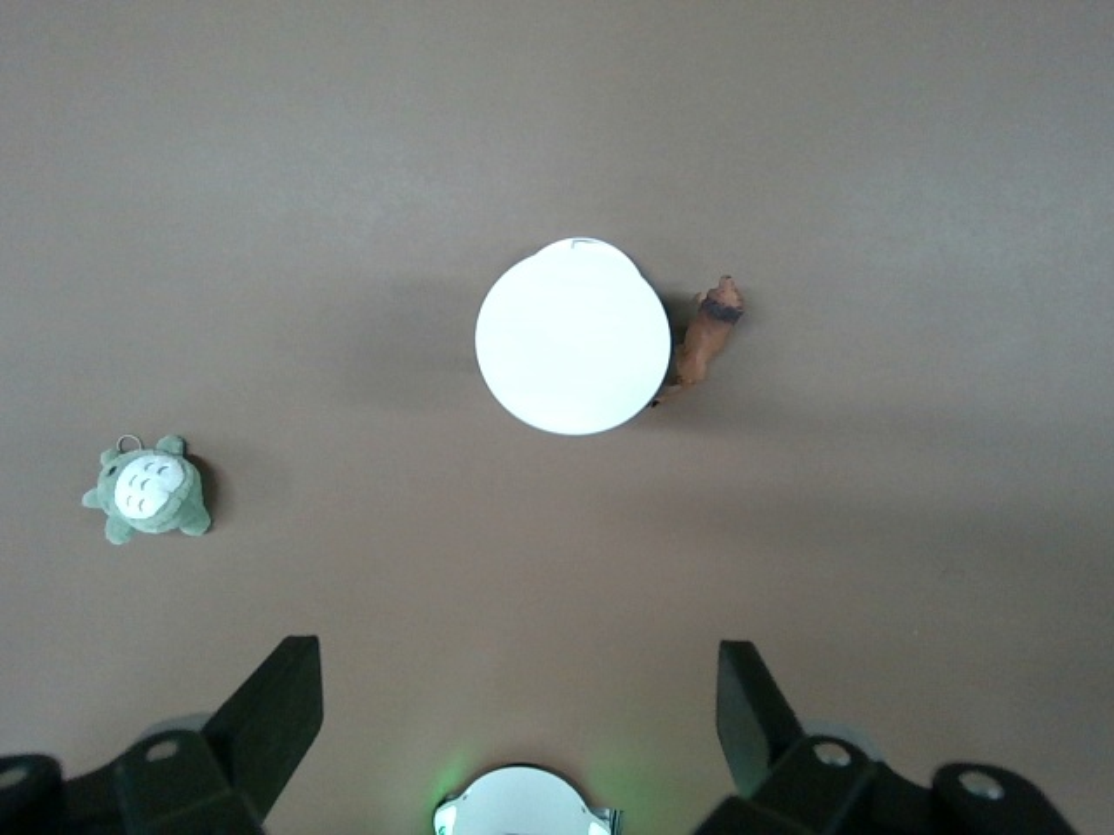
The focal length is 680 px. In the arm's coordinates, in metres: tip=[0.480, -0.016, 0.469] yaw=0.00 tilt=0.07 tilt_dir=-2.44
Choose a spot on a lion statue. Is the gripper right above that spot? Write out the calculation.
Lion statue: pixel (709, 336)
Going straight down, the gripper lands at: (580, 422)
Gap right in the picture ≈ 0.110 m
Gap up in the picture ≈ 0.078 m
Picture right, in the arm's axes = (cos(yaw), sin(yaw)) = (cos(0.00), sin(0.00)) = (1.000, 0.000)
Picture up, in the arm's axes = (-sin(yaw), cos(yaw)) = (0.000, 1.000)
Move = gap right × picture right + gap up × picture up = 0.110 × (1.000, 0.000) + 0.078 × (0.000, 1.000) = (0.110, 0.078) m
Target = tip + move = (0.480, -0.016) + (0.110, 0.078) = (0.590, 0.062) m
Distance to move = √(0.110² + 0.078²) = 0.135 m
Lined up (within 0.02 m)? 0.135 ≥ 0.02, so no
